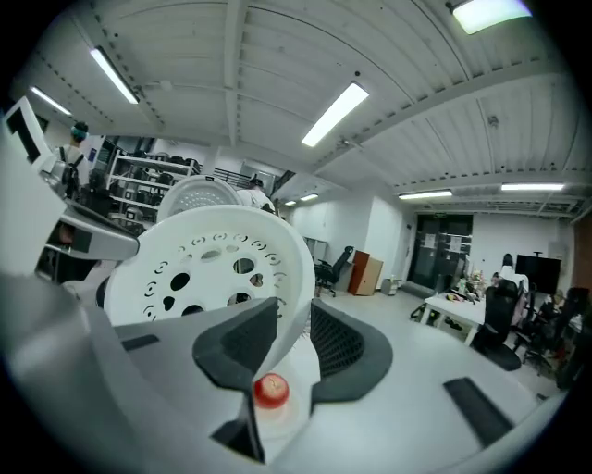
estimated depth of the surface at (x=340, y=213):
13.0 ft.
the surface at (x=351, y=242) depth:
11.2 ft.
the surface at (x=306, y=163) → the surface at (x=294, y=169) length:
1.2 ft.
farthest of the surface at (x=404, y=182) and the surface at (x=388, y=311):
The surface at (x=404, y=182).
the surface at (x=294, y=169) distance from lens:
10.7 ft.
the surface at (x=306, y=163) camera distance:
10.8 ft.
estimated depth of the surface at (x=401, y=295):
10.2 ft.
